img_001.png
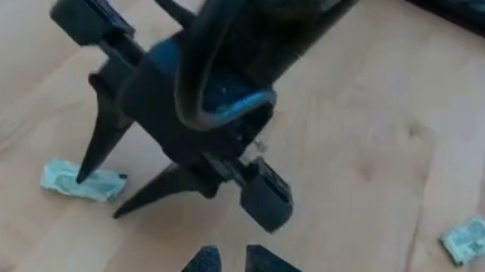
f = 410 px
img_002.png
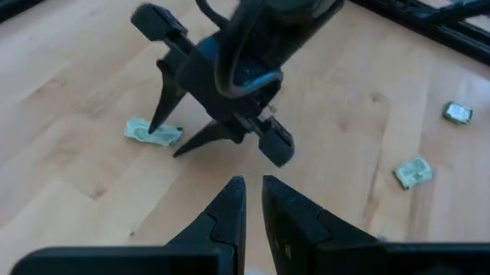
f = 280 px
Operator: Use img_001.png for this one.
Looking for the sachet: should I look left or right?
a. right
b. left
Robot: b
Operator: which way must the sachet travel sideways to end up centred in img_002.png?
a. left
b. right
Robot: b
